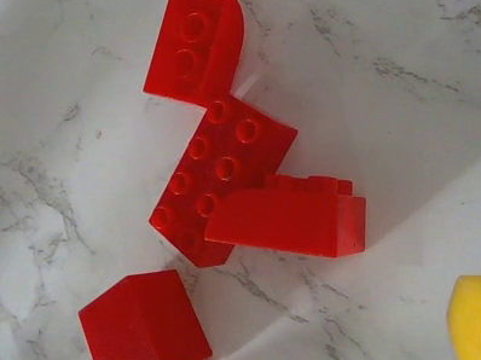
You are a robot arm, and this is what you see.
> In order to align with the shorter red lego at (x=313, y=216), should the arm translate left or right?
right
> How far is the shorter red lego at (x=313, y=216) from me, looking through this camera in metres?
0.147 m
